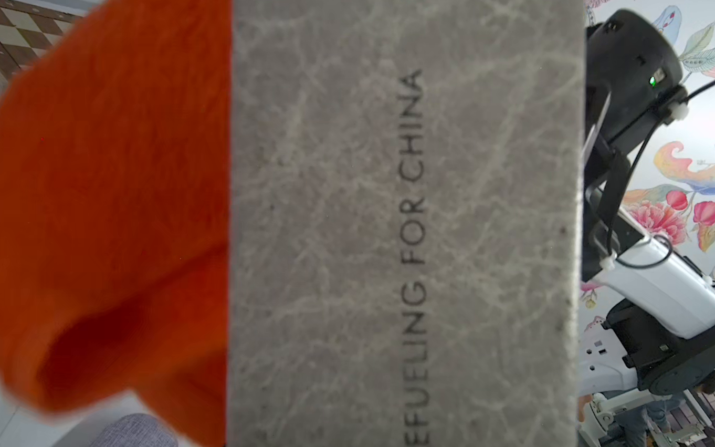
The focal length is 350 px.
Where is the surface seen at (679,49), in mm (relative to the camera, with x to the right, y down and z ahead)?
(530, -269, 519)

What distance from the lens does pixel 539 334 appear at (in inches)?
2.46

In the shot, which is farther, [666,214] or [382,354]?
[666,214]

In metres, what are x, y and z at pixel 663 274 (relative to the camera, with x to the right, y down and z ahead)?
(0.280, 0.044, 0.289)

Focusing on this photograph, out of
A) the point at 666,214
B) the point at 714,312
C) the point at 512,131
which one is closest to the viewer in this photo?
the point at 512,131

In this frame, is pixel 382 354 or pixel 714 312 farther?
pixel 714 312

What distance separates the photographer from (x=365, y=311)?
6.7 cm

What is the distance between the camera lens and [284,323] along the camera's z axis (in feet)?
0.229

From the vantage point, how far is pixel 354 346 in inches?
2.69

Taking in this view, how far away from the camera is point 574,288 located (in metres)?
0.061

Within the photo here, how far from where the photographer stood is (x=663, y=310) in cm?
31.2

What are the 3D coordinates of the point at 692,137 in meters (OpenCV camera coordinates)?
(0.582, -0.140, 0.543)

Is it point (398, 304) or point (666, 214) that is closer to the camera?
point (398, 304)

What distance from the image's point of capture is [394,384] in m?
0.068

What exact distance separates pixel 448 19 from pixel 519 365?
61mm

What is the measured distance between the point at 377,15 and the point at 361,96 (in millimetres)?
13

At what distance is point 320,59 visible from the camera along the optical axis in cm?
6.4

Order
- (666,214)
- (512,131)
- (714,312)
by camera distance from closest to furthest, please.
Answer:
1. (512,131)
2. (714,312)
3. (666,214)

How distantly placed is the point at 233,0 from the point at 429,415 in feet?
0.260

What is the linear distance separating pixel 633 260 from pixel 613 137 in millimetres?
134

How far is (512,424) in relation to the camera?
6.5 centimetres

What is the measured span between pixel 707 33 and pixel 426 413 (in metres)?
0.770

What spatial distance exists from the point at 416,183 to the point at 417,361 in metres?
0.032
